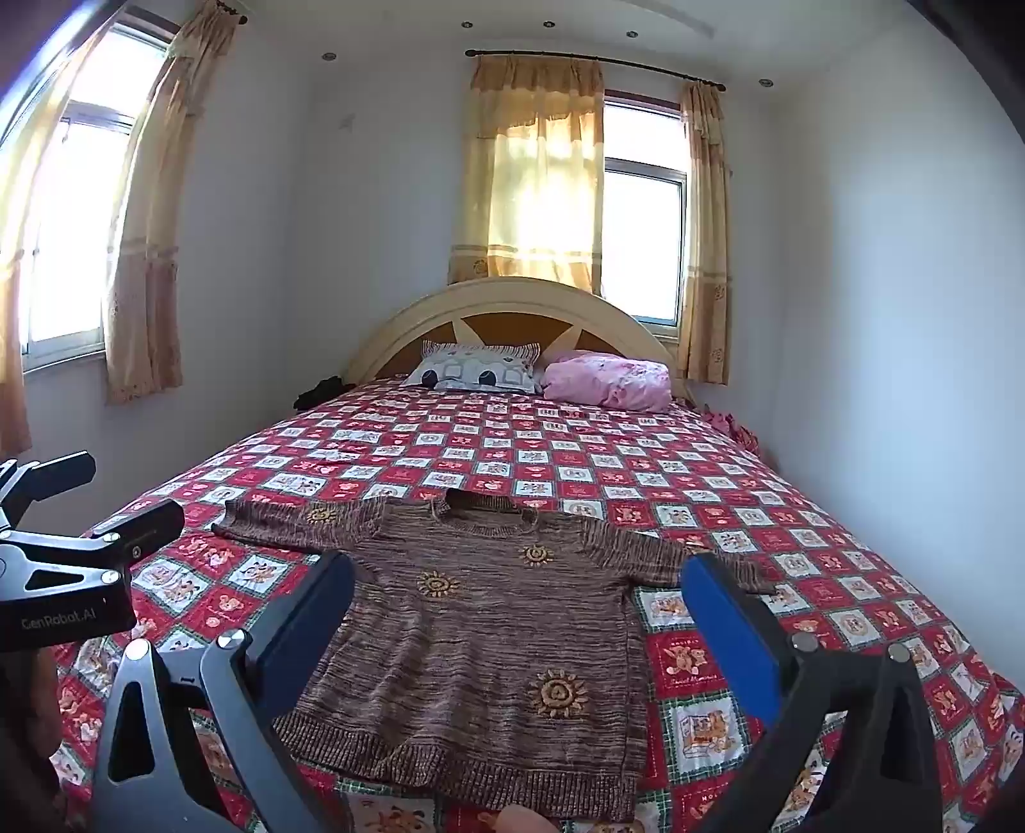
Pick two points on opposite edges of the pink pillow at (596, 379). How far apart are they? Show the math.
Physical span ≈ 54.9 cm
Opposite edges: (544, 372), (670, 389)
Span in the image = √((670 - 544)² + (389 - 372)²) = 127 px
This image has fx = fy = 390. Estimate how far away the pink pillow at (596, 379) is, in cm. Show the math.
Distance = focal length × physical span / span in the image = 390 × 54.9 / 127 = 168.6 cm
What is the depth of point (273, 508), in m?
0.595
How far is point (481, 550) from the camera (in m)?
0.570
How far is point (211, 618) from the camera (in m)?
0.337
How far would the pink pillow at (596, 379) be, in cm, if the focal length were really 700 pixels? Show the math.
Distance = focal length × physical span / span in the image = 700 × 54.9 / 127 = 302.6 cm
